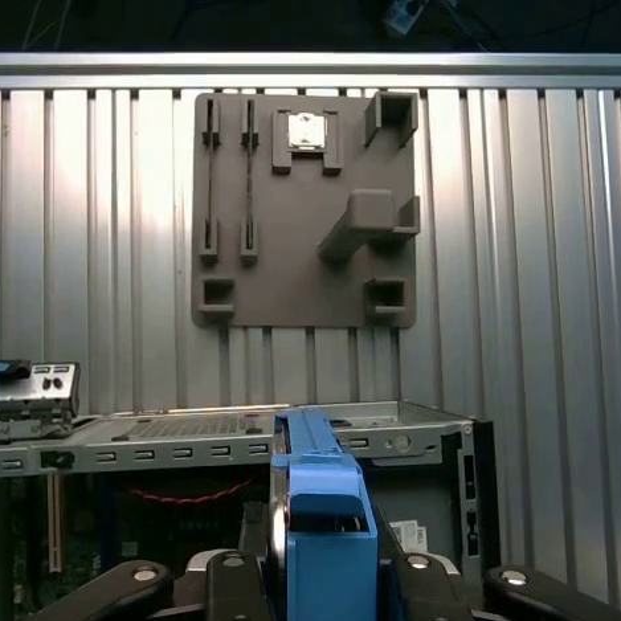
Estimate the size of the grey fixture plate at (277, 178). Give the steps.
Actual size ≈ 21.5 cm
Edge pixels: (305, 97), (305, 326)
Apparent size = 326 - 97 = 229 px
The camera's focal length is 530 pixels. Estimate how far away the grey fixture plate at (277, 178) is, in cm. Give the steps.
Depth = focal length * actual size / apparent size = 530 * 21.5 / 229 = 49.8 cm
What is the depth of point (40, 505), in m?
0.44
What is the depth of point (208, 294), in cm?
45.5
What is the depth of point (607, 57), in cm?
52.0
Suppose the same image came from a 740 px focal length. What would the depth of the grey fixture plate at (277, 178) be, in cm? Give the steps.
Depth = focal length * actual size / apparent size = 740 * 21.5 / 229 = 69.5 cm
